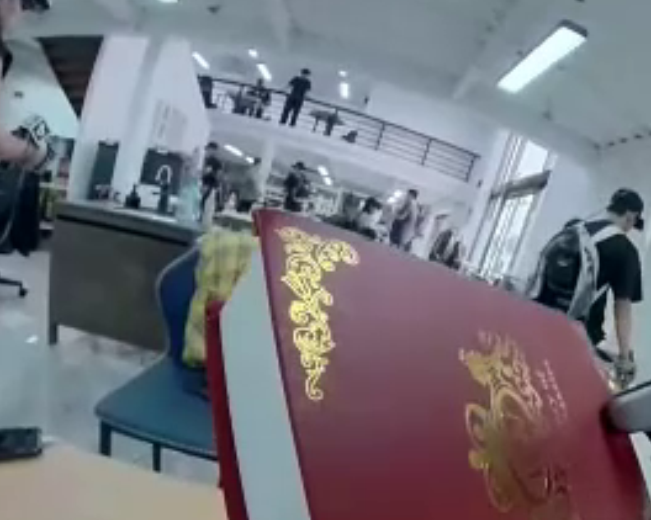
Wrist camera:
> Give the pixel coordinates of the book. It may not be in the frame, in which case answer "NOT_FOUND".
(413, 444)
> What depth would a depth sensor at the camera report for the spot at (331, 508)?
2.5 in
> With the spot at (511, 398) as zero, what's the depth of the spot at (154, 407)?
28.5 in
